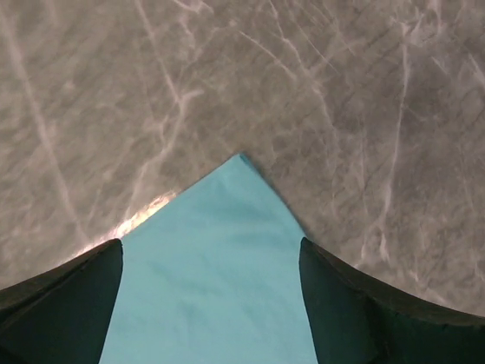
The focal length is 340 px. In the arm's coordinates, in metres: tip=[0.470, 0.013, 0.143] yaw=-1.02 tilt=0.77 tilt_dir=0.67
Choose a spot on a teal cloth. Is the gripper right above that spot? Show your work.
Teal cloth: at (209, 339)
Where the gripper would land: (235, 211)
Offset right in the image ≈ -0.023 m
Offset up in the image ≈ -0.112 m
Image right, in the arm's axes = (cos(yaw), sin(yaw)) = (cos(-1.02), sin(-1.02)) = (0.523, -0.852)
Image up, in the arm's axes = (-sin(yaw), cos(yaw)) = (0.852, 0.523)
Move = offset right × image right + offset up × image up = -0.023 × (0.523, -0.852) + (-0.112) × (0.852, 0.523) = (-0.107, -0.039) m
New position = tip + move = (0.470, 0.013) + (-0.107, -0.039) = (0.363, -0.026) m
Length of the move = √((-0.107)² + (-0.039)²) = 0.114 m
Lined up (within 0.02 m)? 0.114 ≥ 0.02, so no
